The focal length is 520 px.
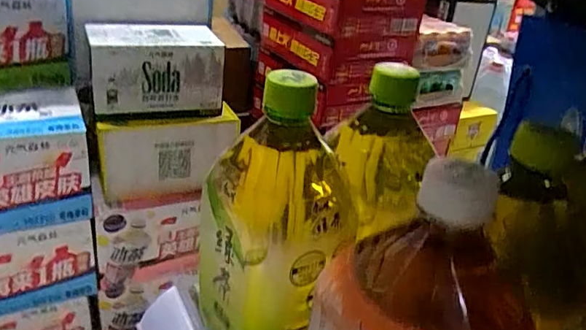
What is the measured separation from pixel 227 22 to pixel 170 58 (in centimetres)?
87.4

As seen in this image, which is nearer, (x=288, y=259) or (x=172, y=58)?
(x=288, y=259)

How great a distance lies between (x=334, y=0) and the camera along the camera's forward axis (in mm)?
1206

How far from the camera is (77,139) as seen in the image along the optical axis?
1.089 m

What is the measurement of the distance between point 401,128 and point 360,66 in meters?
0.983

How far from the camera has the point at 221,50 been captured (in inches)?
48.29

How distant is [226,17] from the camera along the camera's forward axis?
201.1 centimetres

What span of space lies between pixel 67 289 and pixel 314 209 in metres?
1.152

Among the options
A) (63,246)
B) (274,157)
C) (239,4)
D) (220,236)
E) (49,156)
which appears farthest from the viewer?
(239,4)

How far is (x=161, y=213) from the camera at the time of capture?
1286 millimetres

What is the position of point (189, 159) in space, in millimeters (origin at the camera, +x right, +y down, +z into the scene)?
(-255, -14, 1285)

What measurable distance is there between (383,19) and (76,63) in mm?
727

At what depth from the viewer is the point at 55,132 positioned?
3.519 feet

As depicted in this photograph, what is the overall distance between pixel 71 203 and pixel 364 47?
787mm

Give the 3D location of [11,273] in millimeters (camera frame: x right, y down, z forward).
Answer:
(-624, 240, 1160)

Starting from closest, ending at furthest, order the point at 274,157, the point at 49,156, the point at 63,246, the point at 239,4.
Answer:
the point at 274,157 → the point at 49,156 → the point at 63,246 → the point at 239,4

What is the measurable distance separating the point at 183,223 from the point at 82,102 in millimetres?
380

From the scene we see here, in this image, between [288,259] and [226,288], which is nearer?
[288,259]

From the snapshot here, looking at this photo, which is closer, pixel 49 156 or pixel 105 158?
pixel 49 156

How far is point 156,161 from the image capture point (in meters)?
1.238

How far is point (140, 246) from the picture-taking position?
1313 millimetres

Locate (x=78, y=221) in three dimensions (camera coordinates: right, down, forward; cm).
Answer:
(-48.6, 12.8, 118.2)

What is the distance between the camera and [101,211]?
1.211m
